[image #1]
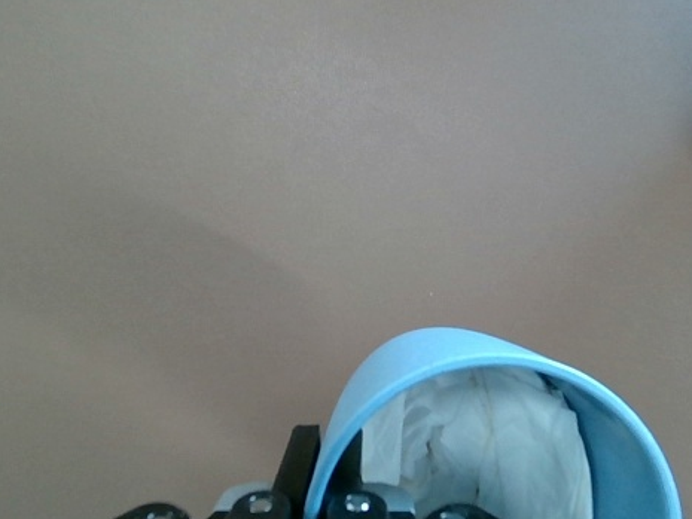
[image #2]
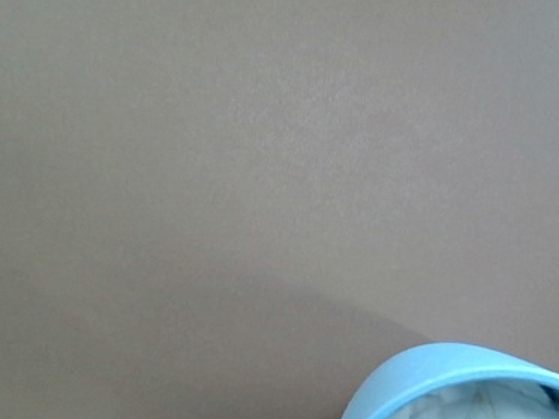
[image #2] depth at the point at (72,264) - 24.0 centimeters
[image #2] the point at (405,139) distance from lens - 22.5 centimeters
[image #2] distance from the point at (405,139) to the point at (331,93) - 3.4 centimeters
